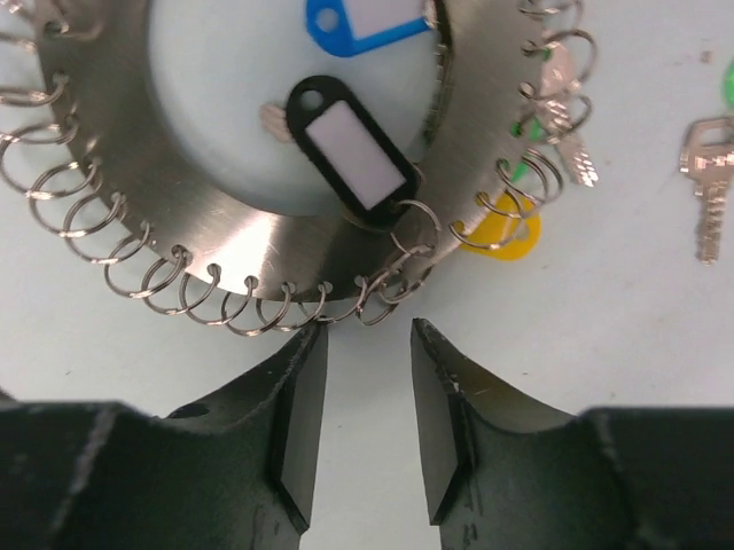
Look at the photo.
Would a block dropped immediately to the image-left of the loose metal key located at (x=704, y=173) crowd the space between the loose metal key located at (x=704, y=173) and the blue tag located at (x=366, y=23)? yes
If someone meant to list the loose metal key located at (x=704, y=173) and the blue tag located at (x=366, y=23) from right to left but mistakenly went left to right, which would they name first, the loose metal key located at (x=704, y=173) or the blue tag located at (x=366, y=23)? the blue tag
